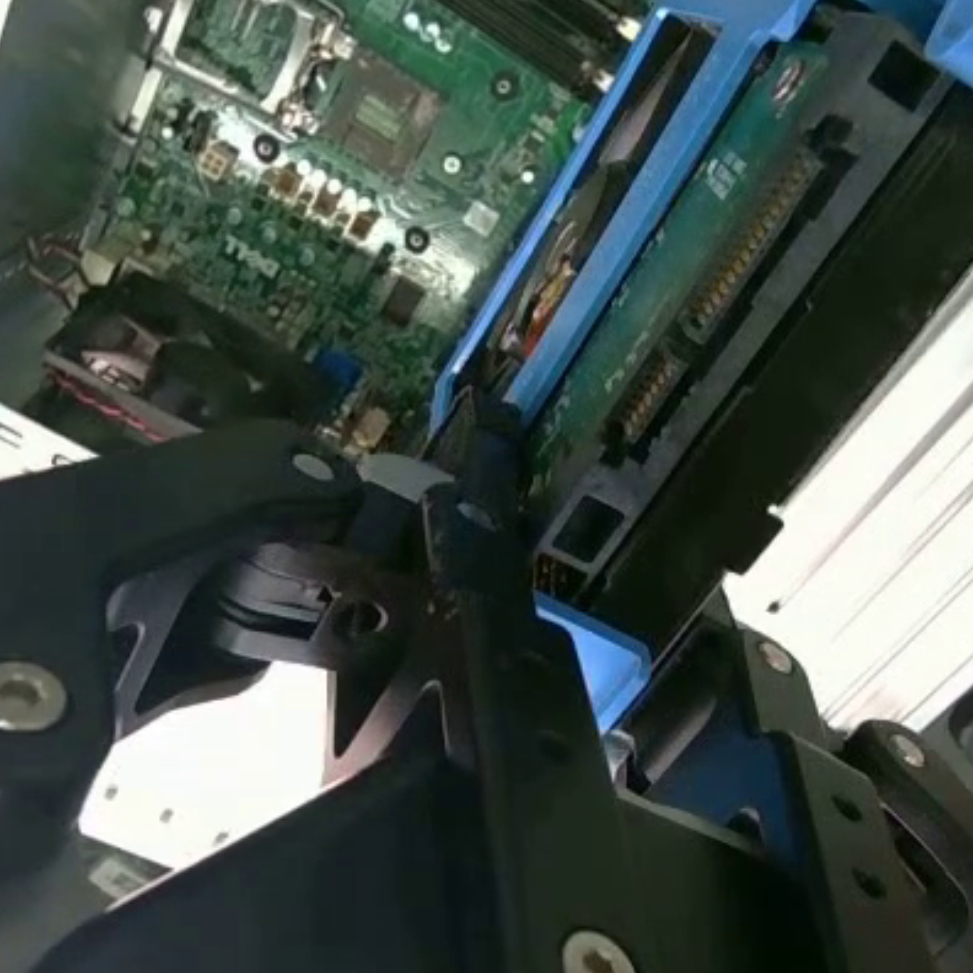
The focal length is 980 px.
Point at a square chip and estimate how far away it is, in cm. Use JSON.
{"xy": [384, 111], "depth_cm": 41.2}
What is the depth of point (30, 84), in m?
0.307
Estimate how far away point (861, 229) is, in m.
0.114
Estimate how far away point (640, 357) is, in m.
0.128
